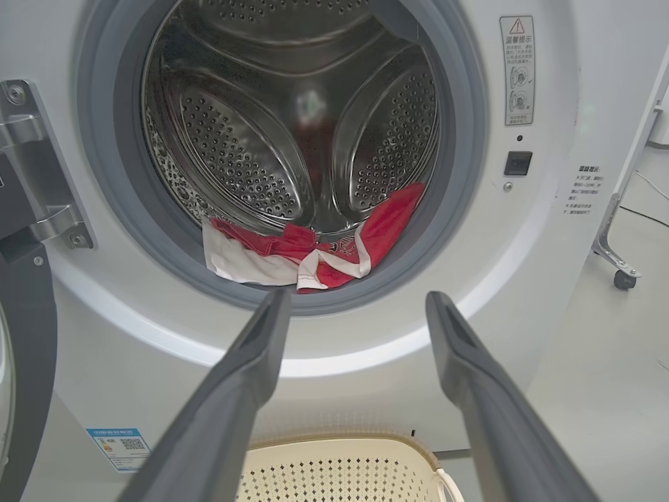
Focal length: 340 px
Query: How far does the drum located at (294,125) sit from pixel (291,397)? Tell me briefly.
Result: ~17.8 inches
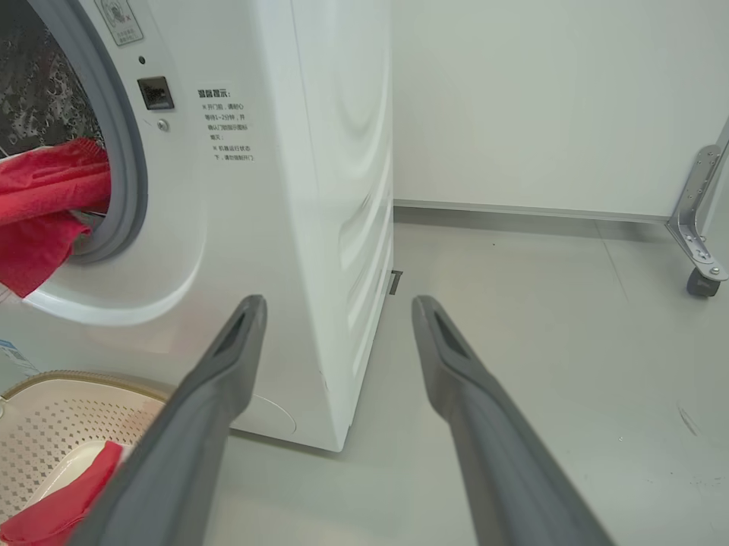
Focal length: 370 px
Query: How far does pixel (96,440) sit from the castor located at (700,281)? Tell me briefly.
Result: ~41.4 inches
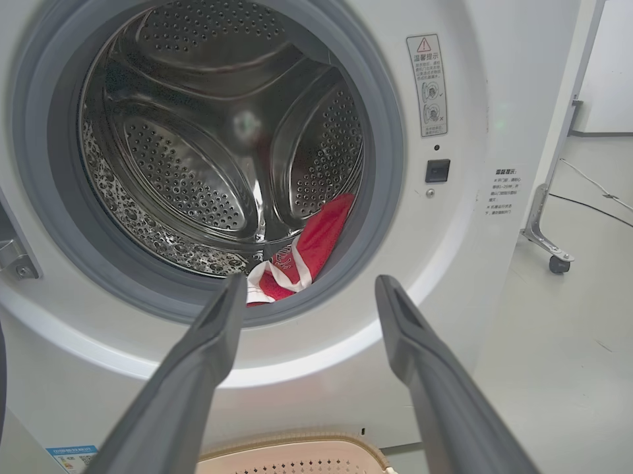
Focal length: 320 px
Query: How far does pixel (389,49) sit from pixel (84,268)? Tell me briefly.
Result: ~12.6 inches
